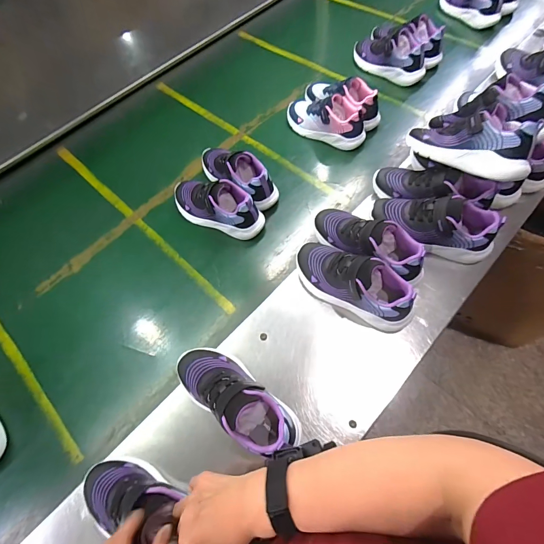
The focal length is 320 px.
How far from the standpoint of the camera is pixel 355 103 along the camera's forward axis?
0.771m

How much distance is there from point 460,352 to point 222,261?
3.507ft

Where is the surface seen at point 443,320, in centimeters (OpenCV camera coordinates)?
(30.1, 8.5, 56.3)

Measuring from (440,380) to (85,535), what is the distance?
1166 mm

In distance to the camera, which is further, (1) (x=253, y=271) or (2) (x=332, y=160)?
(2) (x=332, y=160)

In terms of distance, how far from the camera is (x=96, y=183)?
0.806 metres

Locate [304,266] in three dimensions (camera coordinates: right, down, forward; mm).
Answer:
(60, -11, 583)

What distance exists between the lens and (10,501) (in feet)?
1.702

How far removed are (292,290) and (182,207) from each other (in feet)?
1.069

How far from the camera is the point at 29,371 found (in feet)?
1.973

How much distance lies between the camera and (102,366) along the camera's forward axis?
57.6 centimetres

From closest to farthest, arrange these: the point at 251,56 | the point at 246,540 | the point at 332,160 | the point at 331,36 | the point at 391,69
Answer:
the point at 246,540, the point at 332,160, the point at 391,69, the point at 251,56, the point at 331,36

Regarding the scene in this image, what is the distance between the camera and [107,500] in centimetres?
42.7

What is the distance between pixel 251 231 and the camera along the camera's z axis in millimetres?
674

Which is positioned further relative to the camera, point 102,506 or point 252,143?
point 252,143

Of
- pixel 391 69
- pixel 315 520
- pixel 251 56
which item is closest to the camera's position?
pixel 315 520

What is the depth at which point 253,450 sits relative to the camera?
0.421m

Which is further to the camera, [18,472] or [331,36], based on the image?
[331,36]

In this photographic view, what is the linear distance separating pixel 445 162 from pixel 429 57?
522mm

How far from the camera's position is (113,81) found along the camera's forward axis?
0.943 meters

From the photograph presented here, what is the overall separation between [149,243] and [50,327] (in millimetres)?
248

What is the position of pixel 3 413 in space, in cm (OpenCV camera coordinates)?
(-48.4, 25.5, 57.6)

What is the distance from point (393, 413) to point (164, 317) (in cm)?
94.6
